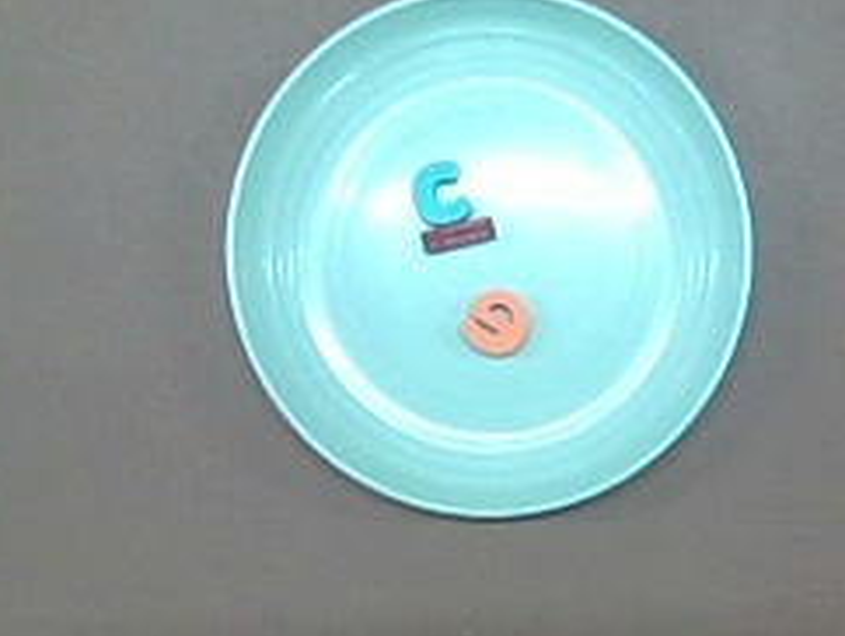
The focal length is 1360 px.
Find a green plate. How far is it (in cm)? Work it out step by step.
Location: (312, 372)
Opposite edges: (225, 251), (752, 251)
Size in the image = 752 - 225 = 527 px
Physical size: about 19.8 cm
Distance = focal length * physical size / size in the image = 1360 * 19.8 / 527 = 51.1 cm
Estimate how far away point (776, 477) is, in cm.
54.4
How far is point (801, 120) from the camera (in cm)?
52.7
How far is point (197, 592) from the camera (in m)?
0.549
